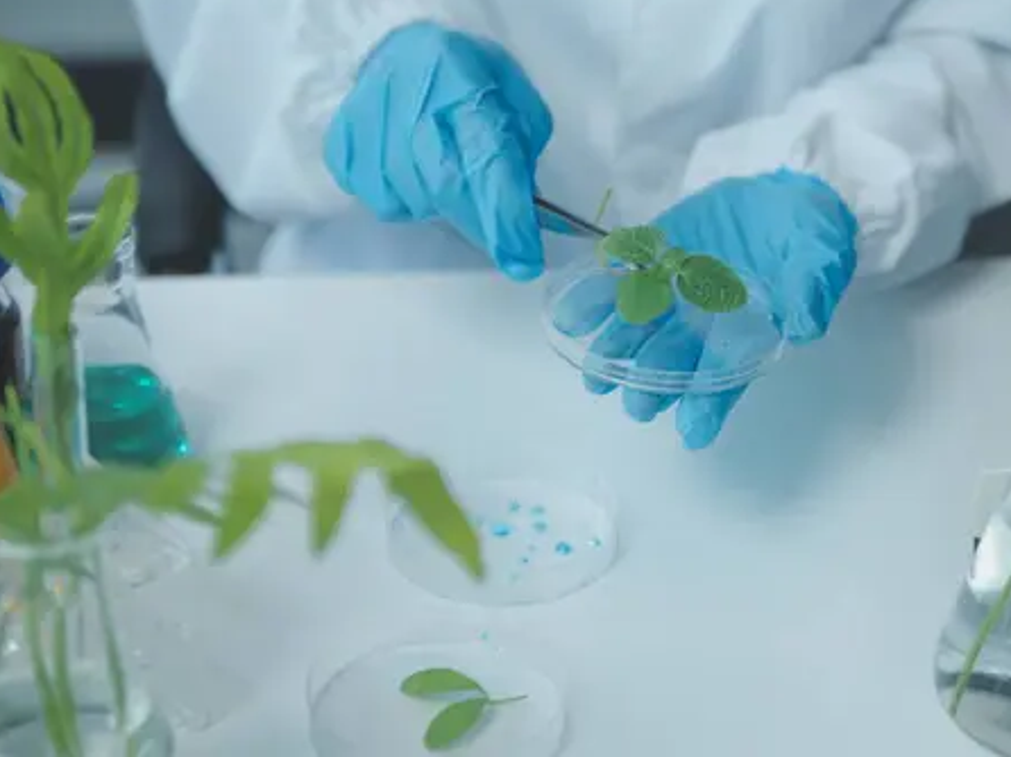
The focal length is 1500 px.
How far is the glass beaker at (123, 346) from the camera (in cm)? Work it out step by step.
Opposite edges: (129, 227), (188, 453)
Physical size ≈ 12.0 cm
Size in pixels = √((188 - 129)² + (453 - 227)²) = 234 px
Depth = focal length × physical size / size in pixels = 1500 × 12.0 / 234 = 76.9 cm
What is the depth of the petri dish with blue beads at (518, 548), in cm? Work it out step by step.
Opposite edges: (388, 541), (617, 541)
Physical size ≈ 11.6 cm
Size in pixels = 617 - 388 = 229 px
Depth = focal length × physical size / size in pixels = 1500 × 11.6 / 229 = 76.0 cm
